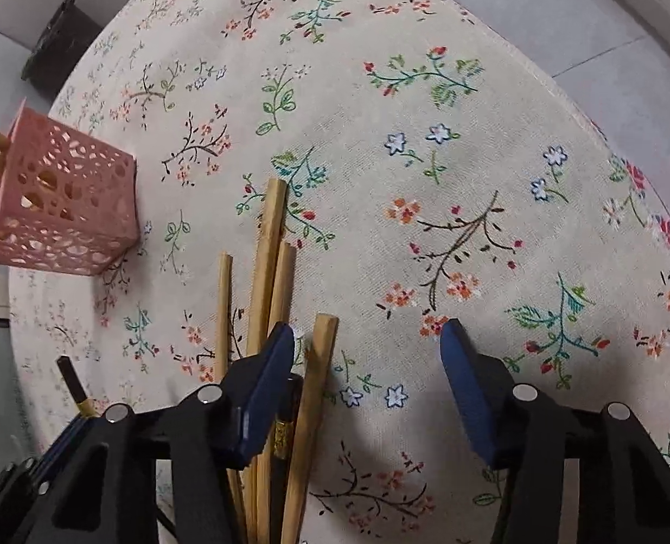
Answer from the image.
The point at x=624, y=389 from the point at x=598, y=45, distance? Give it in cm. Return JSON. -> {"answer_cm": 52.5}
Which of these is closer to the viewer: the point at x=598, y=45 or the point at x=243, y=167? Return JSON. -> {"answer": "point at x=243, y=167"}
i need the depth for the point at x=180, y=2
Give it in cm. Return JSON. -> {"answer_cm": 19.8}
Estimate the camera's range to the point at x=574, y=142. Give it in cm. Return JSON. -> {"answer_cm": 9.8}
